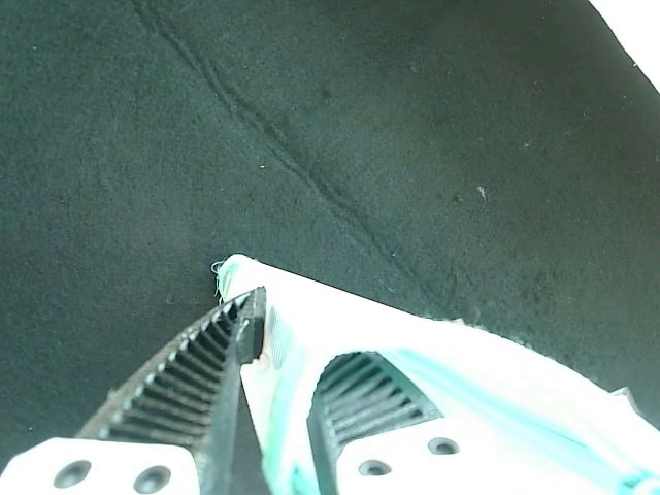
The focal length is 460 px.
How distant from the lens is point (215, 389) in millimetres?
100

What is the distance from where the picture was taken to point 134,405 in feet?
0.299

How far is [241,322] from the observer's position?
0.128 metres

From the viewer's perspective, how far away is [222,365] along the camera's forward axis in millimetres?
108

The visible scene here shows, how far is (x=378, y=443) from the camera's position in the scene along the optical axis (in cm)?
7.8

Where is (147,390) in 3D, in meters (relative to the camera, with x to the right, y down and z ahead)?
(-0.037, 0.029, 0.095)

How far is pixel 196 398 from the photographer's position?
9.6 cm

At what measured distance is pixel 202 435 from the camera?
0.286ft

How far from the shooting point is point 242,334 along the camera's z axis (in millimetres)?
124

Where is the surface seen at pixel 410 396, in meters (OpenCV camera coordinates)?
(0.017, 0.031, 0.097)

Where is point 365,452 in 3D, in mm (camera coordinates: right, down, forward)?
(6, 33, 75)

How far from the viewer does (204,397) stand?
97 mm

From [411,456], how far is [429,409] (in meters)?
0.019
